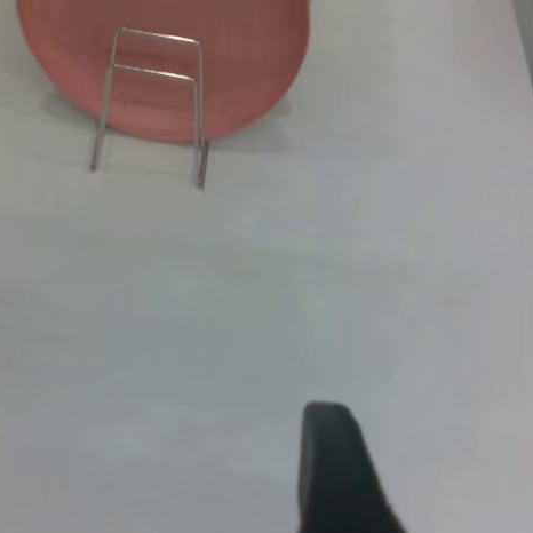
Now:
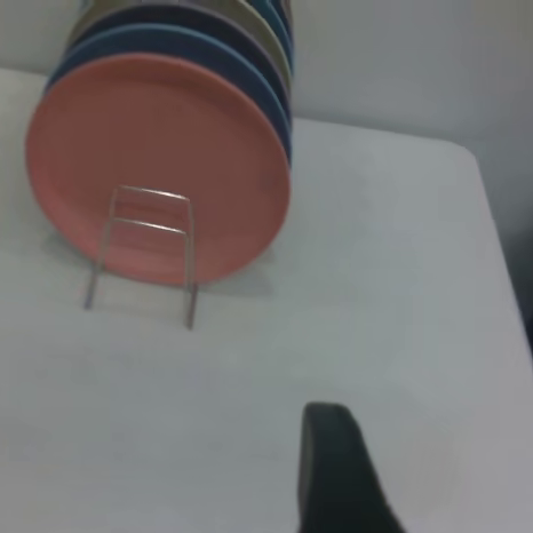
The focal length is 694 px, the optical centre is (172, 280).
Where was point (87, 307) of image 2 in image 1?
[91, 171]
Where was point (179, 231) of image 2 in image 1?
[187, 78]
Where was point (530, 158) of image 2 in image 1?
out of view
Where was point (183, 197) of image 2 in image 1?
[192, 40]
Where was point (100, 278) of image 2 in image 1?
[104, 139]
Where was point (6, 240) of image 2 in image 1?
[3, 100]
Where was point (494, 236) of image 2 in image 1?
[528, 79]
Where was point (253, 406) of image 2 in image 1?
[269, 265]
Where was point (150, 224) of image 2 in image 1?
[155, 72]
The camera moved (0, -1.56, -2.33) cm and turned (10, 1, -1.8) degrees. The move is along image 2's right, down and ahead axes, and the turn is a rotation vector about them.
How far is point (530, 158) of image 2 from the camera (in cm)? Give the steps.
Same point in image 1: out of view, so can't triangulate
Depth ≈ 75.9 cm
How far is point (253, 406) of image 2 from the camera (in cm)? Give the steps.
Same point in image 1: (269, 265)
Lens distortion: small
With the camera's turn undone = (269, 265) rotated by (-10, -1, 1.8) degrees = (256, 390)
Disparity in y = 390 - 406 = -16 px
Pixels from centre = 390 - 280 = 110 px
Depth = (focal length · move down - pixels from centre · move ahead) / disparity = (694 · (-1.56) - 110 · (-2.33)) / (-16) = (-1082.64 - (-256.3)) / (-16) = -826.34 / (-16) = 51.6 cm
